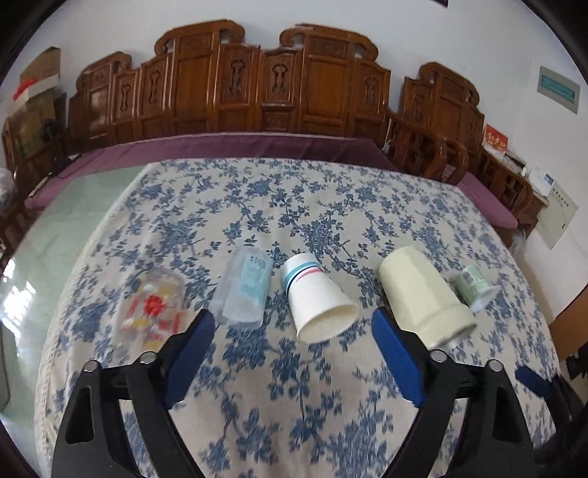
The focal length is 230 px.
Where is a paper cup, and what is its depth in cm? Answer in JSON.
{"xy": [321, 309], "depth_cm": 20.0}
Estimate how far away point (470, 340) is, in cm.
24.4
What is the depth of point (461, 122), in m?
0.994
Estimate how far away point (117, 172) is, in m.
0.484
